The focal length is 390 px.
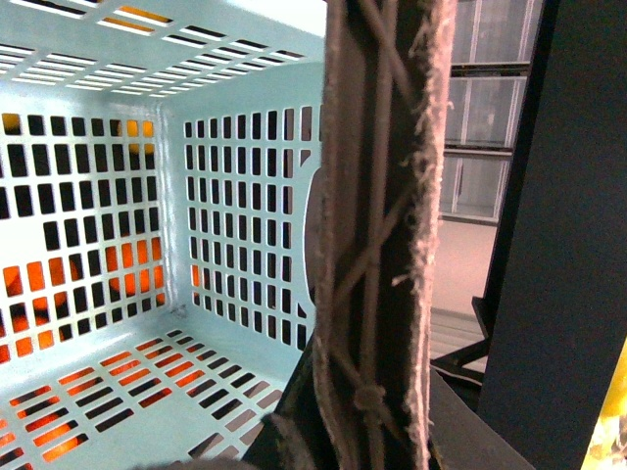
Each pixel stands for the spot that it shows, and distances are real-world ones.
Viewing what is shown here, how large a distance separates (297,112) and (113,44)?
4.70 inches

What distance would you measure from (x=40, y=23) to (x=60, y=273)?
0.655ft

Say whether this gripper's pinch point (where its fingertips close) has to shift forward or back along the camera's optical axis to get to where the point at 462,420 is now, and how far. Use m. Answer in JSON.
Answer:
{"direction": "back", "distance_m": 0.031}

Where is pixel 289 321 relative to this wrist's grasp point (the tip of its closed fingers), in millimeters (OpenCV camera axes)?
(-29, 47, 226)

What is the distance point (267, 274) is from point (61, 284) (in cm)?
16.2

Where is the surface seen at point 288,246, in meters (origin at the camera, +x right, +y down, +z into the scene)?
(-0.019, 0.005, 0.309)

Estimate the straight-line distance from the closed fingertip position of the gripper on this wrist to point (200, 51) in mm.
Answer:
173

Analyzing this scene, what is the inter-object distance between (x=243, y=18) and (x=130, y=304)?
0.912 feet

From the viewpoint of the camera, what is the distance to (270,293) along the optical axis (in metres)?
0.328

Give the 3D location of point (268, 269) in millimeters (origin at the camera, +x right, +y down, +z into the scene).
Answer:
(-36, 25, 323)

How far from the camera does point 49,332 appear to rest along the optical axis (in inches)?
11.98

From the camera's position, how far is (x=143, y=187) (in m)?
0.341

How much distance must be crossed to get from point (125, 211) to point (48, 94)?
0.103 m

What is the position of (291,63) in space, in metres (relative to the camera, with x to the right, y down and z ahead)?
(-0.014, -0.111, 0.245)

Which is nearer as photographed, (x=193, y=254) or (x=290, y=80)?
(x=290, y=80)

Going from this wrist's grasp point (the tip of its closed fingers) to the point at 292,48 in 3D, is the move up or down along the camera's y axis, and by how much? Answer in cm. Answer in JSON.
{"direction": "up", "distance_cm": 12.4}

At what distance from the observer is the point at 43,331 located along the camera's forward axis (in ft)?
0.987

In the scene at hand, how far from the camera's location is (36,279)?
29.0cm

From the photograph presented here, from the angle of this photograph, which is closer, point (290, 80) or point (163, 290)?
point (290, 80)

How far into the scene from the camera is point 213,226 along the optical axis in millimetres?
345

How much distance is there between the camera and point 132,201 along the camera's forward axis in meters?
0.336

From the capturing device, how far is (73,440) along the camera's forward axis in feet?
0.849

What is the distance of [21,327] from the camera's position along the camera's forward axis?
0.289 m

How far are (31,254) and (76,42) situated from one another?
172mm
